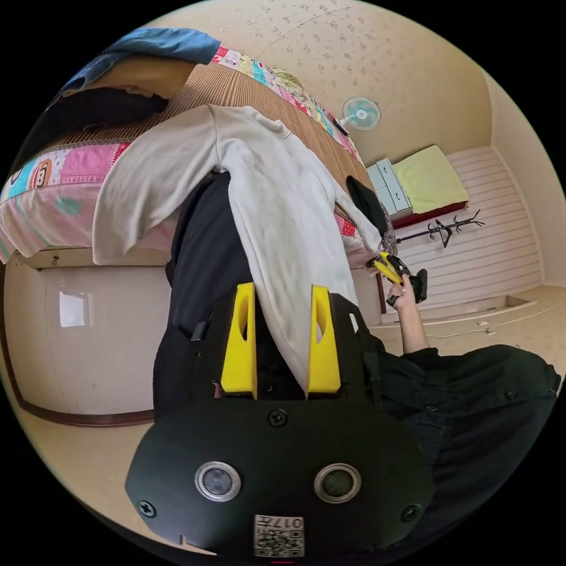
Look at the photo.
Checking: how far is the surface at (433, 291) from my camera right now? Answer in a sentence.
=> The camera is 217.2cm from the surface at (433, 291).
By what amount is the surface at (394, 194) deeper than the surface at (365, 190)? Answer in a sentence.
=> I'd say 113.2cm.
More than 10cm between the camera and the surface at (191, 206)? Answer yes or no.
=> Yes.
Which one is less deep in the scene, the surface at (149, 292) or the surface at (342, 344)? Answer in a sentence.
=> The surface at (342, 344) is closer to the camera.
Give me the range from the camera to the surface at (152, 286). Answer in a sentence.
=> The camera is 75.1cm from the surface at (152, 286).
Any idea how far the surface at (433, 291) is from the surface at (191, 206)? Tell me briefly.
=> About 331.5cm, straight-line.
